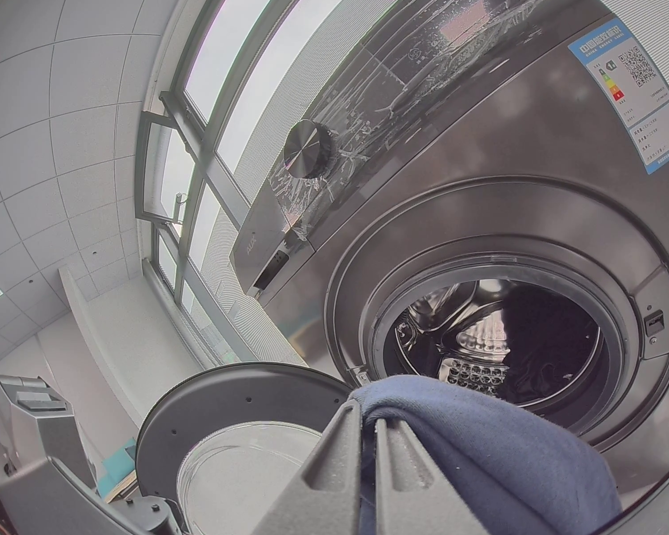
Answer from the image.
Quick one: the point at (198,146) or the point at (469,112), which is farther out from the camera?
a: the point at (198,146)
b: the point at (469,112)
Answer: a
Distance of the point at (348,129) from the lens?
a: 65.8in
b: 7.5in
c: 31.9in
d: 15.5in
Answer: b
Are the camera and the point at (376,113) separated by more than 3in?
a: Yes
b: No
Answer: a
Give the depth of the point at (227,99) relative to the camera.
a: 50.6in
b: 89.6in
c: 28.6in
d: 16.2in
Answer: a
